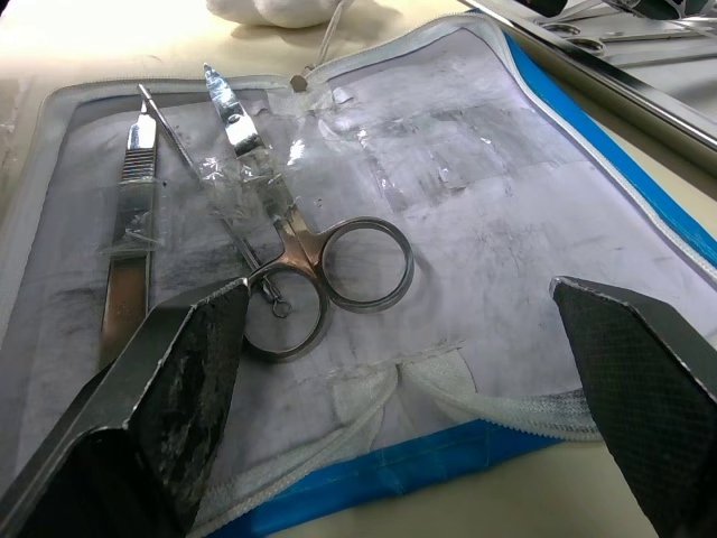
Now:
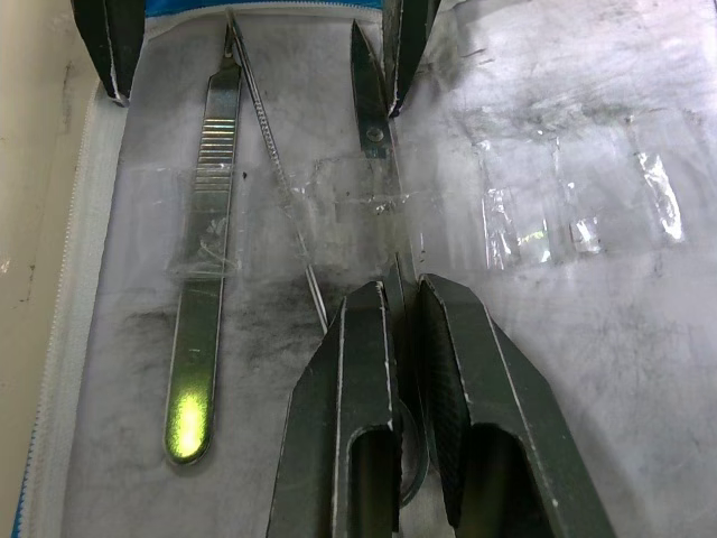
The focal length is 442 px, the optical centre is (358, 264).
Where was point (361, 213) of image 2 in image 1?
[271, 179]
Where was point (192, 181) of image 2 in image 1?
[116, 192]
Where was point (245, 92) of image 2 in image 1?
[164, 130]
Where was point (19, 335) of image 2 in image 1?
out of view
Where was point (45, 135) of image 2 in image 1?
out of view
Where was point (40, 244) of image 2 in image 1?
out of view
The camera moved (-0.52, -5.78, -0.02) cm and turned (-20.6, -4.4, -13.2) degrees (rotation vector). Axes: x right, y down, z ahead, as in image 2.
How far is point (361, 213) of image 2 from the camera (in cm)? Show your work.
Same point in image 1: (271, 179)
Lens distortion: small
Corrected for the turn = (271, 179) rotated by (20.6, 4.4, 13.2) degrees = (340, -21)
Parallax in y = -21 - 213 = -234 px
Pixels from centre = -21 - 264 = -285 px
Depth = (focal length * move down - pixels from centre * move ahead) / parallax = (442 * (-5.78) - (-285) * (-0.02)) / (-234) = (-2554.76 - 5.7) / (-234) = -2560.46 / (-234) = 10.9 cm
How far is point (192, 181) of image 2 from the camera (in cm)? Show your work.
Same point in image 1: (116, 192)
Lens distortion: small
Corrected for the turn = (116, 192) rotated by (20.6, 4.4, 13.2) degrees = (169, -41)
Parallax in y = -41 - 181 = -222 px
Pixels from centre = -41 - 264 = -305 px
Depth = (focal length * move down - pixels from centre * move ahead) / parallax = (442 * (-5.78) - (-305) * (-0.02)) / (-222) = (-2554.76 - 6.1) / (-222) = -2560.86 / (-222) = 11.5 cm
